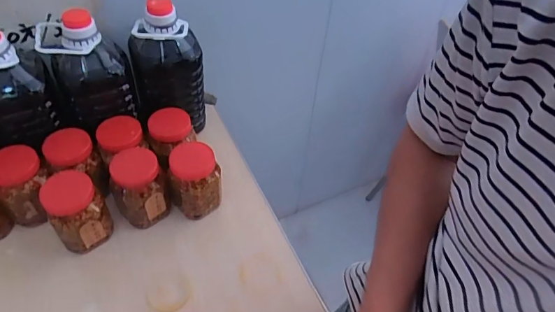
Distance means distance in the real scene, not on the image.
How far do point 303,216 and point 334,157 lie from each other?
27.1cm

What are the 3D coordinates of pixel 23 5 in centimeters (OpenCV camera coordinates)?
(-39.7, -23.4, 64.9)

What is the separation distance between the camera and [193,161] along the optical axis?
0.65m

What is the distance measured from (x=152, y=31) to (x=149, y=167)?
0.22 meters

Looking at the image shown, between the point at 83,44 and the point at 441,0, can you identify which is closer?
the point at 83,44

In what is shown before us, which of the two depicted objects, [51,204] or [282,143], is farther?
[282,143]

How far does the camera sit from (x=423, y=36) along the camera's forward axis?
1.47 m

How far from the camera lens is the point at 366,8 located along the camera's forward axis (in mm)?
1181

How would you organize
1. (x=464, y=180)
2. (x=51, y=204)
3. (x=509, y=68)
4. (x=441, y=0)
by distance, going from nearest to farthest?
1. (x=509, y=68)
2. (x=464, y=180)
3. (x=51, y=204)
4. (x=441, y=0)

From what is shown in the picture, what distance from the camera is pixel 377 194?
5.546 feet

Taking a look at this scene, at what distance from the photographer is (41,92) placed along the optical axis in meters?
0.63

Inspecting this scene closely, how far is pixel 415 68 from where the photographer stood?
5.172 feet

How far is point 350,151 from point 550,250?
142.4 centimetres

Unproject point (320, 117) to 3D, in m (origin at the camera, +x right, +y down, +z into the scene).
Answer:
(0.154, -0.139, 1.488)

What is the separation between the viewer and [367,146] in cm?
170.8

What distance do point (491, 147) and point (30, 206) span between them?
639 millimetres

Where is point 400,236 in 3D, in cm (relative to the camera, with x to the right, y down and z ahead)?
(12.3, 8.1, 41.5)

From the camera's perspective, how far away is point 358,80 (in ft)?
4.76

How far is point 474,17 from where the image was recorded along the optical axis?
0.30 metres

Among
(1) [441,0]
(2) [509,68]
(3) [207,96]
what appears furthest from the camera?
(1) [441,0]

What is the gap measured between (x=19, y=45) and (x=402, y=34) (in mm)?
1121

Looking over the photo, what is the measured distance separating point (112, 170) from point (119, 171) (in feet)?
0.04
